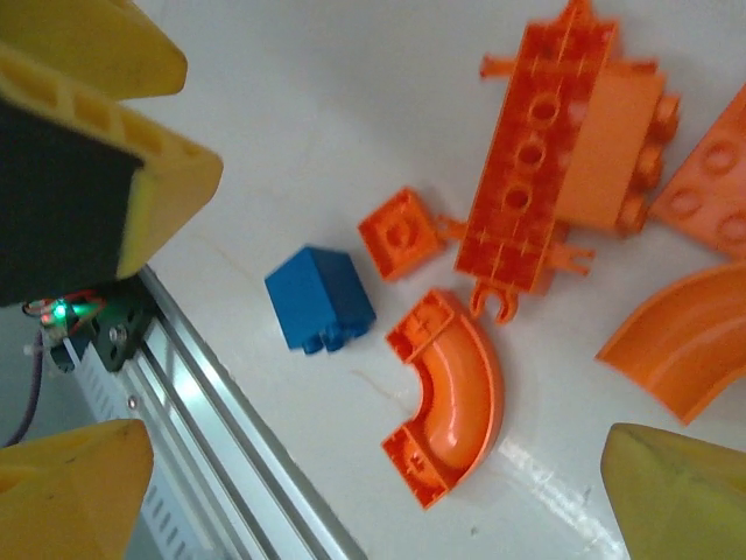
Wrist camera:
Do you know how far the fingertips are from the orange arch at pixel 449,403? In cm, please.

9.8 cm

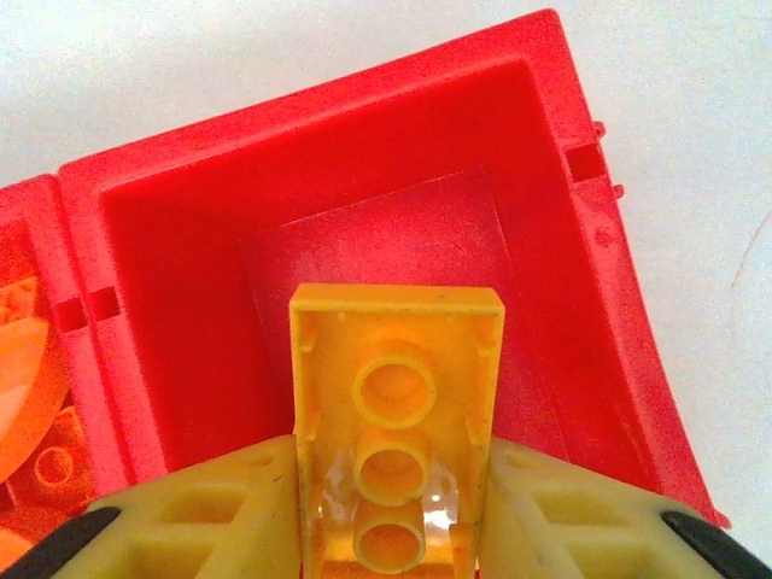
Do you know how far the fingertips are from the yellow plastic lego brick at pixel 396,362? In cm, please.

2.8 cm

